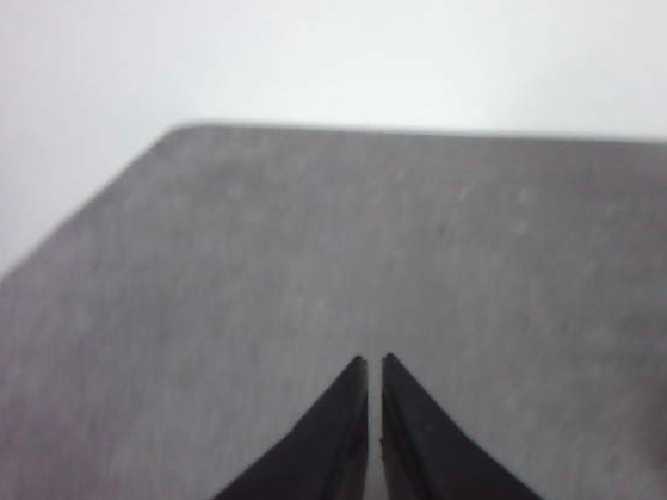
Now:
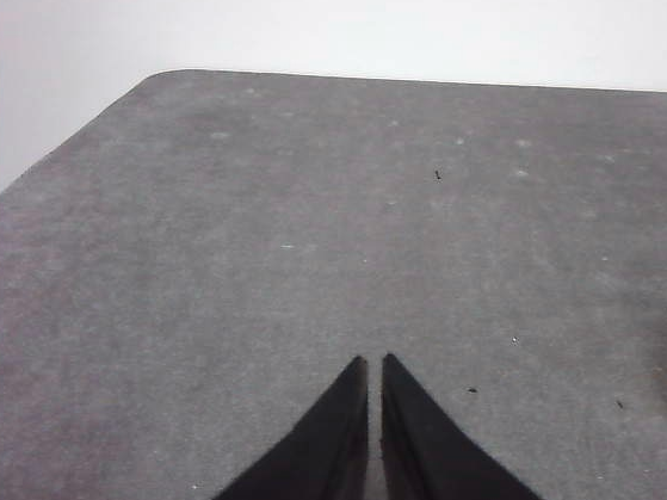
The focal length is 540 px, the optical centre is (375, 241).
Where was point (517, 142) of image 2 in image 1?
[518, 195]
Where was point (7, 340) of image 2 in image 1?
[38, 396]
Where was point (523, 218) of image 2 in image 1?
[523, 273]
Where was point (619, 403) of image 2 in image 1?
[612, 462]
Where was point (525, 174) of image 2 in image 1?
[526, 228]
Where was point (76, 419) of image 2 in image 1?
[102, 474]
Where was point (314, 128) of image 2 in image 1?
[325, 182]
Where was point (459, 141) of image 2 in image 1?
[463, 194]
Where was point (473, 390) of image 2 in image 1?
hidden
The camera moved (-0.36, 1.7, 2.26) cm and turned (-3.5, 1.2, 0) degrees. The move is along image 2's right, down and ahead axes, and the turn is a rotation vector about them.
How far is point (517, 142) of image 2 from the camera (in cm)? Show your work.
Match in image 1: (518, 195)
Lens distortion: small
Without the rotation = (518, 195) rotated by (3.5, -1.2, 0) degrees = (507, 162)
Disparity in y = 162 - 142 = 20 px
Pixels from centre = 162 - 241 = -79 px
Depth = (focal length * move down - pixels from centre * move ahead) / disparity = (540 * 1.7 - (-79) * 2.26) / 20 = (918 - (-178.54)) / 20 = 1096.54 / 20 = 54.8 cm
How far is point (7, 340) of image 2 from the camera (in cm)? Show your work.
Match in image 1: (38, 396)
Lens distortion: small
Without the rotation = (38, 396) rotated by (3.5, -1.2, 0) degrees = (27, 363)
Disparity in y = 363 - 340 = 23 px
Pixels from centre = 363 - 241 = 122 px
Depth = (focal length * move down - pixels from centre * move ahead) / disparity = (540 * 1.7 - 122 * 2.26) / 23 = (918 - 275.72) / 23 = 642.28 / 23 = 27.9 cm
